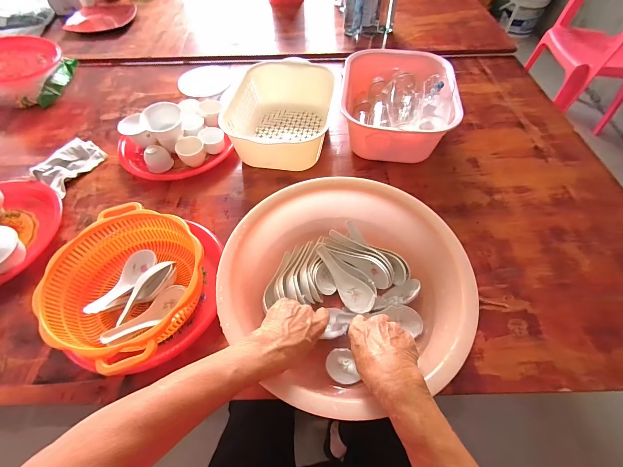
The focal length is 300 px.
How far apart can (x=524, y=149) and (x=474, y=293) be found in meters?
0.474

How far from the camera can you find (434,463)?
25.6 centimetres

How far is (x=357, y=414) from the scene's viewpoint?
0.979 feet

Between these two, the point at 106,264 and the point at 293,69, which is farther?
the point at 293,69

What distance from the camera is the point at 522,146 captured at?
0.667m

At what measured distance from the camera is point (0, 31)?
3.168 feet

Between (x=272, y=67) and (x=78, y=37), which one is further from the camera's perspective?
(x=78, y=37)

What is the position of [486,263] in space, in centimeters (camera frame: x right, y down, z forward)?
(30.3, 5.1, 51.4)

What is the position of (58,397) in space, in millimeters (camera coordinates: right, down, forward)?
(-348, 226, 410)

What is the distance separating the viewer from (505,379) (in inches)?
16.39

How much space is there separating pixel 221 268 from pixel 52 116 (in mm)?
755

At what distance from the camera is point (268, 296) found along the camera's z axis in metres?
0.449

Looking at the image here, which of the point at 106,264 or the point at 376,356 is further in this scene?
the point at 106,264

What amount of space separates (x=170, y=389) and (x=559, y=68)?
6.175ft

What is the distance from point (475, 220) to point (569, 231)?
16.1cm

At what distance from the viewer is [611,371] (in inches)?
16.32

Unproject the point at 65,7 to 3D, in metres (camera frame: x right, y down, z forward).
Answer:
(-0.872, -0.803, 1.052)

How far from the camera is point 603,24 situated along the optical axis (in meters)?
1.355

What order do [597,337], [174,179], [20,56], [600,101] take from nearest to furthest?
[597,337]
[174,179]
[20,56]
[600,101]

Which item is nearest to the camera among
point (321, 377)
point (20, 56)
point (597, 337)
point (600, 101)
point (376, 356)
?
point (376, 356)

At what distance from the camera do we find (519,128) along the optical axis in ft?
2.300

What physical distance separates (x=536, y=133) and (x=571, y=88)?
2.779 feet

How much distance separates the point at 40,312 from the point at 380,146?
23.87 inches
